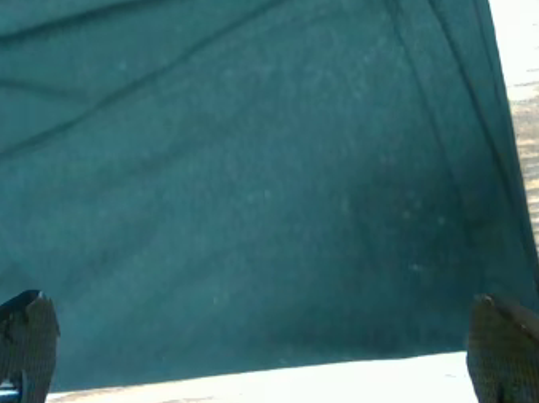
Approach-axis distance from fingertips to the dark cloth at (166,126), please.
16.3 cm.

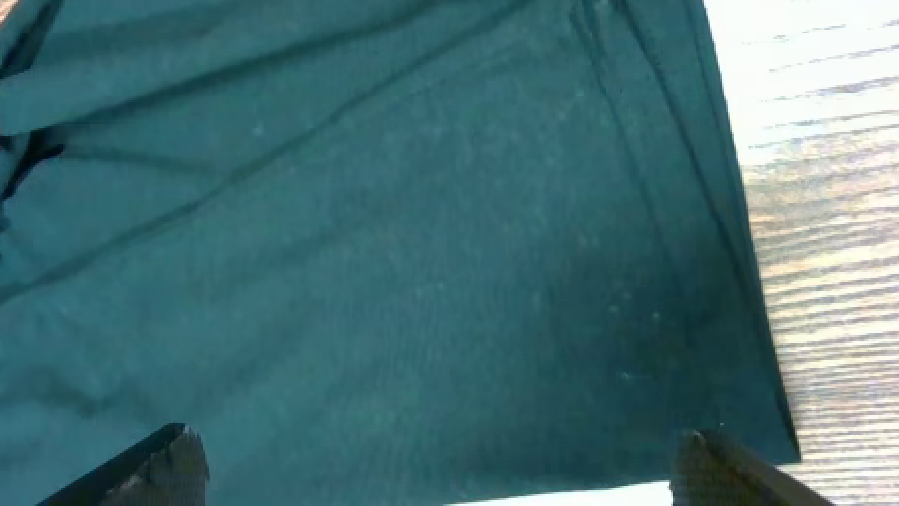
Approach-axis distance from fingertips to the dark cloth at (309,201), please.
16.4 cm.

